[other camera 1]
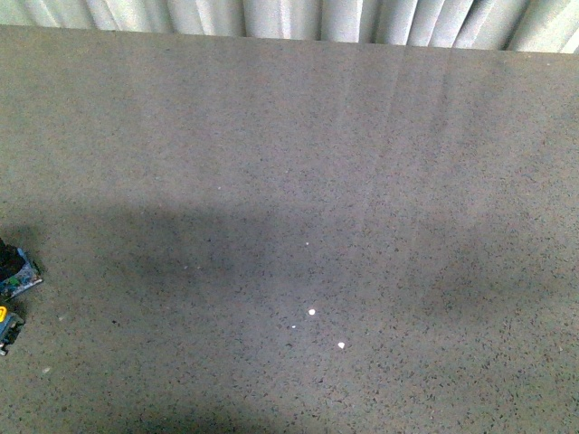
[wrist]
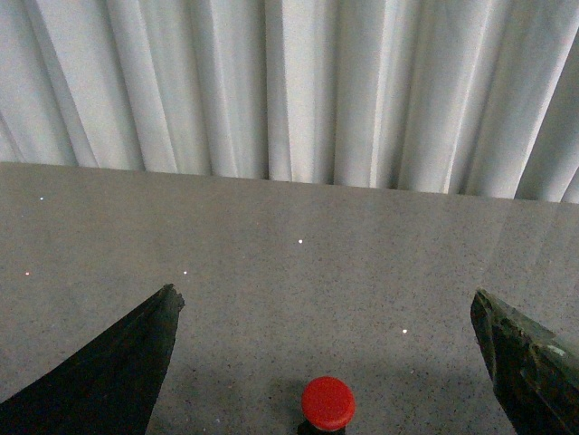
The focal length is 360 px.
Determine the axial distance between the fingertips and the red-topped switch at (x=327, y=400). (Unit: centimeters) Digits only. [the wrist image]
6.5

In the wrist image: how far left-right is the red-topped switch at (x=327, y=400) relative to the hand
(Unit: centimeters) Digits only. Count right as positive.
1.6

